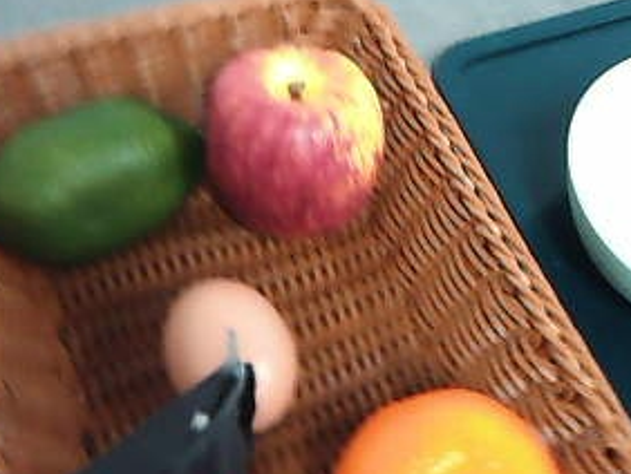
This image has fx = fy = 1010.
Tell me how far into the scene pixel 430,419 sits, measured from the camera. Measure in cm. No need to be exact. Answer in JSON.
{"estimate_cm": 34}
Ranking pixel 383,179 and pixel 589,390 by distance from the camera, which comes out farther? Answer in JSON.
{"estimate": "pixel 383,179"}
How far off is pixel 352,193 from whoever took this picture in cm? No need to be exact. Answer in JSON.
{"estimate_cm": 40}
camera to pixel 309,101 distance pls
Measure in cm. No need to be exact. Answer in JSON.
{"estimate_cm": 39}
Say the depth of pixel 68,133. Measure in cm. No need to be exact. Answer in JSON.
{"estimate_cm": 39}
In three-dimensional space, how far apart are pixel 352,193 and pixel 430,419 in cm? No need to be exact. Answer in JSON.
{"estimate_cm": 10}
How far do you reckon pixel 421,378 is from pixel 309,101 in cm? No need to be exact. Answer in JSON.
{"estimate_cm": 12}
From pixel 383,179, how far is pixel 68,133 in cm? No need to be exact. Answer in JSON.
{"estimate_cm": 13}
